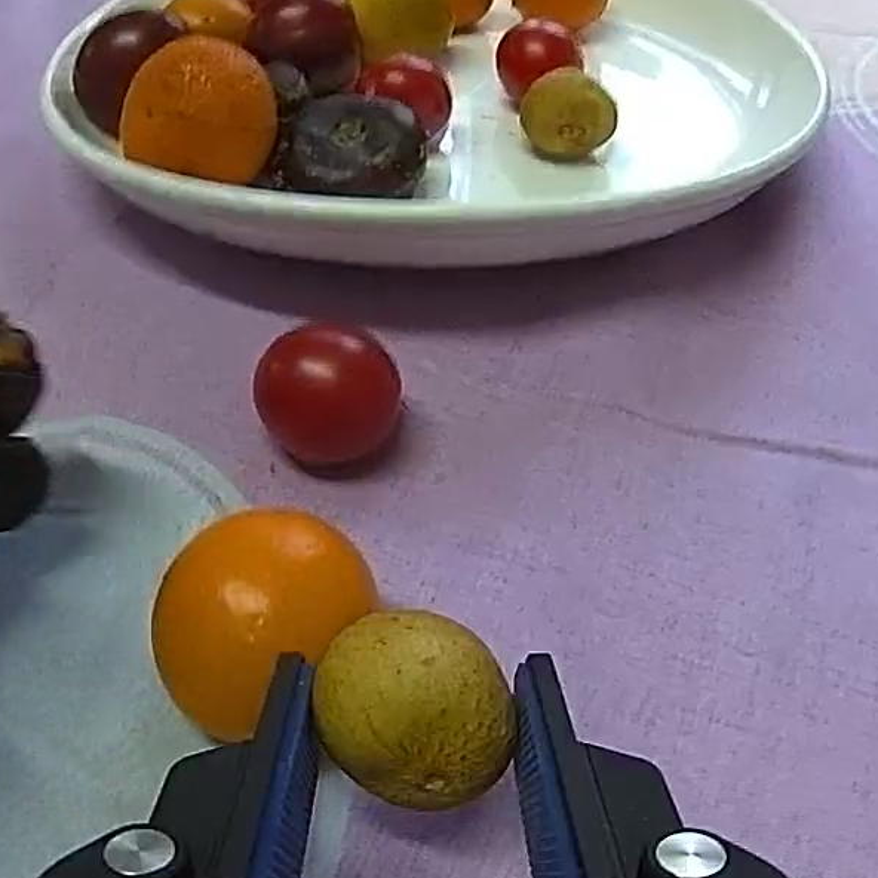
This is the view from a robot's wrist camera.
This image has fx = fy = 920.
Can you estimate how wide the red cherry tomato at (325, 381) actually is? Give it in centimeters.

2.8

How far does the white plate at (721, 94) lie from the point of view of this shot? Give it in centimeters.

28.6

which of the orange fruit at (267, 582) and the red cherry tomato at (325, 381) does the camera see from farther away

red cherry tomato

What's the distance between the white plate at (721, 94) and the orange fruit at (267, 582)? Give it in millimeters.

243

